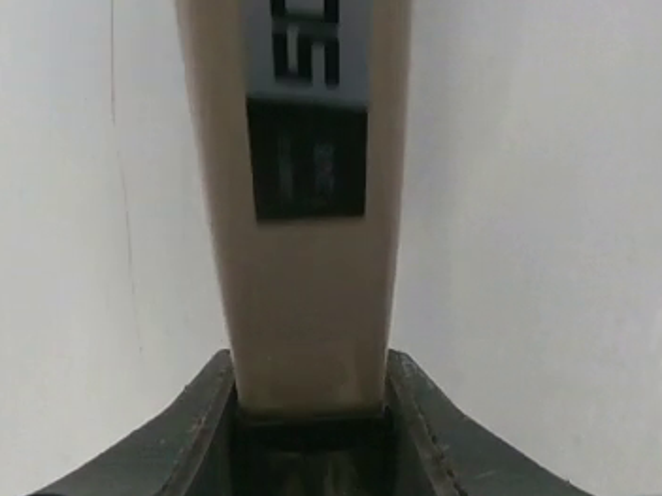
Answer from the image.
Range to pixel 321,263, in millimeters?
100 millimeters.
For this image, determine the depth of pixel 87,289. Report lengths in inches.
I'd estimate 9.5 inches.
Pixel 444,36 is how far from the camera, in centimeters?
Its depth is about 20.0 centimeters.
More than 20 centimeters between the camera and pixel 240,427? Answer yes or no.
no
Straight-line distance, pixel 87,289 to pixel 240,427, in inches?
Roughly 6.0 inches.
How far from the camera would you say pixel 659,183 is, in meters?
Its depth is about 0.191 meters.
